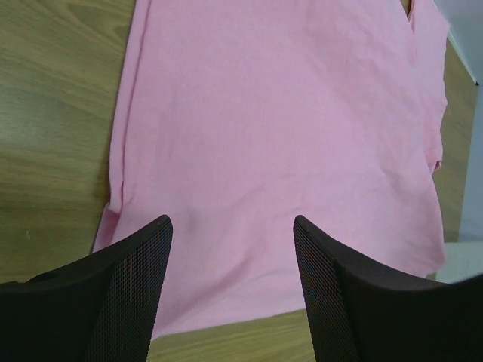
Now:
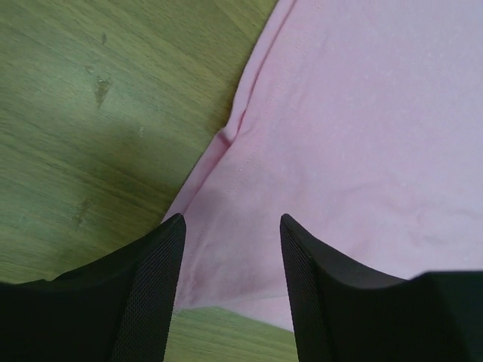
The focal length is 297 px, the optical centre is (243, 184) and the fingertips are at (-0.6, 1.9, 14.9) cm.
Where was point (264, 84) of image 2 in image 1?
[132, 152]
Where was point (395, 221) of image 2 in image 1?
[281, 211]
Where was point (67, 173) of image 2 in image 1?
out of view
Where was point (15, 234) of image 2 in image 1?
out of view
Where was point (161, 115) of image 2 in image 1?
[41, 213]
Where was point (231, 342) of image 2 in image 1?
[173, 357]
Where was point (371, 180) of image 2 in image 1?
[251, 188]
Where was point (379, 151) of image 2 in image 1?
[251, 163]
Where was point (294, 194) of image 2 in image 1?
[189, 228]
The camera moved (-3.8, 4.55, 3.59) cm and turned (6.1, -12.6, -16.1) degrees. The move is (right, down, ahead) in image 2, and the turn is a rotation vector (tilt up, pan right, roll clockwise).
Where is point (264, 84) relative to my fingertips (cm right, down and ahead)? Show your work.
In image 1: (132, 152)
Lens distortion: small
With the camera's turn undone = (132, 152) rotated by (-6.1, 12.6, 16.1) degrees = (210, 165)
Parallax in y = 165 - 84 = 81 px
Pixels from centre = 165 - 184 = -19 px
Depth = (focal length · move down - pixels from centre · move ahead) / parallax = (297 · 4.55 - (-19) · 3.59) / 81 = (1351.35 - (-68.21)) / 81 = 1419.56 / 81 = 17.5 cm
Right of the camera = (x - centre x) · depth / focal length = (264 - 243) · 17.5 / 297 = 1.2 cm
Down from the camera = (y - centre y) · depth / focal length = (84 - 184) · 17.5 / 297 = -5.9 cm
From the fingertips = (right, down, depth) - fingertips = (1.2, -5.9, 17.5) - (-0.6, 1.9, 14.9) = (1.8, -7.8, 2.6) cm
Between the fingers? no
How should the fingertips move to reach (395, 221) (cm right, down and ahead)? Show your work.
In image 1: (281, 211)
Lens distortion: small
With the camera's turn undone = (281, 211) rotated by (-6.1, 12.6, 16.1) degrees = (336, 265)
Parallax in x = 336 - 395 = -59 px
Pixels from centre = 336 - 243 = 93 px
Depth = (focal length · move right - pixels from centre · move ahead) / parallax = (297 · (-3.8) - 93 · 3.59) / (-59) = (-1128.6 - 333.87) / (-59) = -1462.47 / (-59) = 24.8 cm
Right of the camera ≈ 12.9 cm
Down from the camera ≈ 3.1 cm
From the fingertips = (right, down, depth) - fingertips = (12.9, 3.1, 24.8) - (-0.6, 1.9, 14.9) = (13.5, 1.2, 9.9) cm
Between the fingers? no
